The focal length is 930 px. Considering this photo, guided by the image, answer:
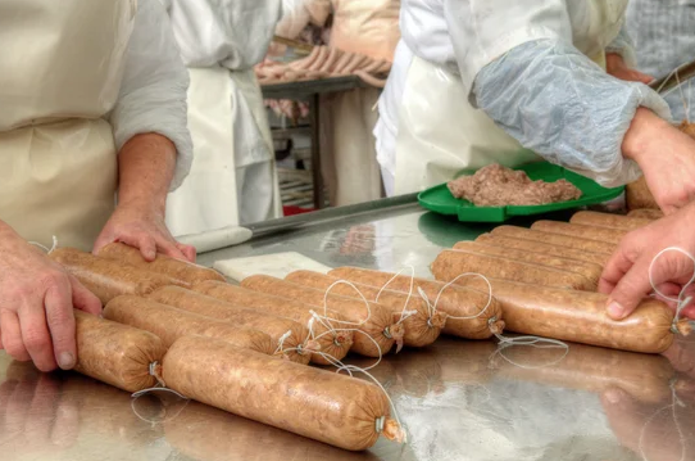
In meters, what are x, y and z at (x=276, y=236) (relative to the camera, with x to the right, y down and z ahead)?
(-0.22, 0.02, 2.82)

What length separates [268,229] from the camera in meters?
2.84

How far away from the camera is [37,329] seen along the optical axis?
172 cm

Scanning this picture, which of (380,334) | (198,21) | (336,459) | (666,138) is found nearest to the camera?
(336,459)

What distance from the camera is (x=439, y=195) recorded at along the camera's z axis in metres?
3.08

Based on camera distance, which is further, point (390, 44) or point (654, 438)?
point (390, 44)

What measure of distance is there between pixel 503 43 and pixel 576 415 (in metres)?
1.31

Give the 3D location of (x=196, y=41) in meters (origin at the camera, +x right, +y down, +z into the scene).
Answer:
(-0.76, -0.95, 4.69)

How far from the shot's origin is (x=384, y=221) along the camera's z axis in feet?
9.76

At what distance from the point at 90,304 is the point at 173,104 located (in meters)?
0.96

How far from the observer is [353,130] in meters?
6.81

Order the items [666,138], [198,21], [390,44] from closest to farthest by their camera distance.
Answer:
[666,138], [198,21], [390,44]

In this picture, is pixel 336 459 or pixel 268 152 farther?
pixel 268 152

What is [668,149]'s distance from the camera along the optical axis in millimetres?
2220

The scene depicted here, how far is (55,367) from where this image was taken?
1.79 metres

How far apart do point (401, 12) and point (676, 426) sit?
2.27 meters

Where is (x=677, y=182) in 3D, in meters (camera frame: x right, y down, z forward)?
(0.76, -0.11, 2.15)

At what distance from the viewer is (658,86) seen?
3.93 meters

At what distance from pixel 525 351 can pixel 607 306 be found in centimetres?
19

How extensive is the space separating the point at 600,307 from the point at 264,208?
336 cm

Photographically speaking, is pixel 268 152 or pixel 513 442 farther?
pixel 268 152

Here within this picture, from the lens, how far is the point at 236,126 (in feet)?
16.1

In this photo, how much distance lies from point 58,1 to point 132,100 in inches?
21.4
